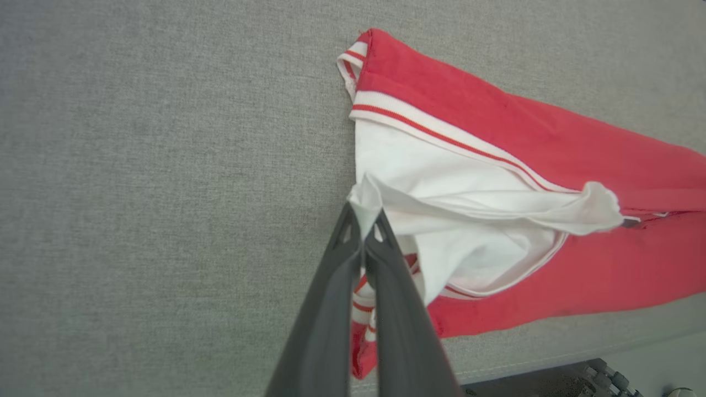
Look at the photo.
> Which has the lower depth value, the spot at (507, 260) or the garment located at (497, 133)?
Between the garment located at (497, 133) and the spot at (507, 260), the nearer to the camera turns out to be the spot at (507, 260).
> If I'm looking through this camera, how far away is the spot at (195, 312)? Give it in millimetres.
The picture puts the spot at (195, 312) at a depth of 137 millimeters.
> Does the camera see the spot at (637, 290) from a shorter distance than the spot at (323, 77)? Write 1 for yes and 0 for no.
0
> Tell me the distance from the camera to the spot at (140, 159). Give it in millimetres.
From where the picture was taken, the spot at (140, 159) is about 137 millimeters away.
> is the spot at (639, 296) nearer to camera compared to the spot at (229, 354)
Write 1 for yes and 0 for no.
0
